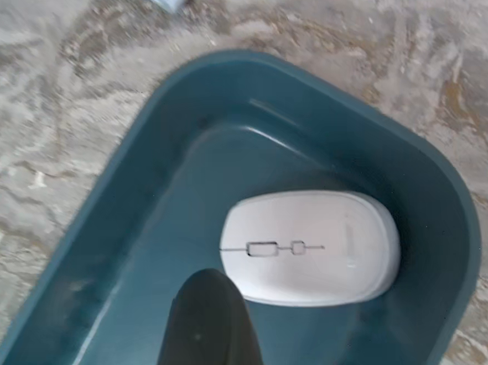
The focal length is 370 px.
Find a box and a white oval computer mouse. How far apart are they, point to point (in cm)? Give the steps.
Box: at (457, 234), depth: about 16.6 cm
White oval computer mouse: at (313, 251), depth: about 20.0 cm
Offset across the image: about 5.8 cm
Depth offset = 20.0 - 16.6 = 3.4 cm
Total distance = sqrt(offset across the image^2 + depth offset^2) = sqrt(5.8^2 + 3.4^2) = 6.7 cm
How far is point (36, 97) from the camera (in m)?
0.255
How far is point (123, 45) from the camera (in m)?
0.255
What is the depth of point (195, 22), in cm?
25.4
